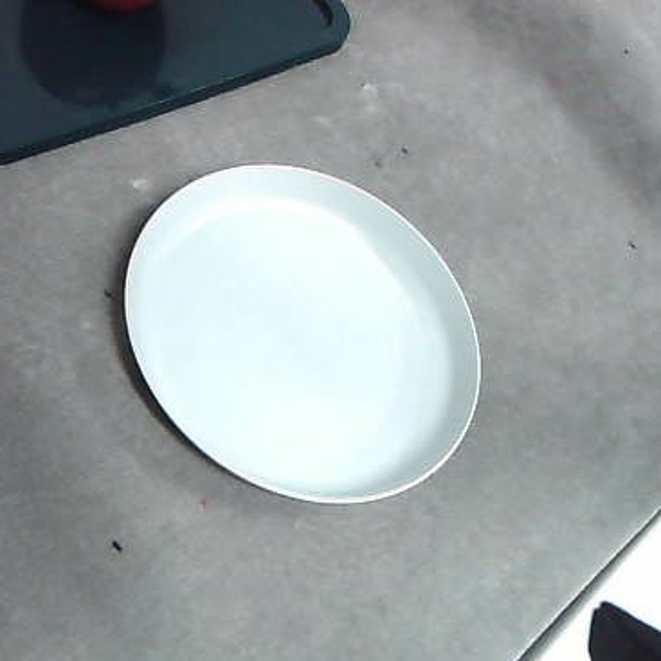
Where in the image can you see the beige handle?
I can't spot any beige handle.

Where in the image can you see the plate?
(299, 328)

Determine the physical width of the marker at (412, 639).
There isn't a marker in this view.

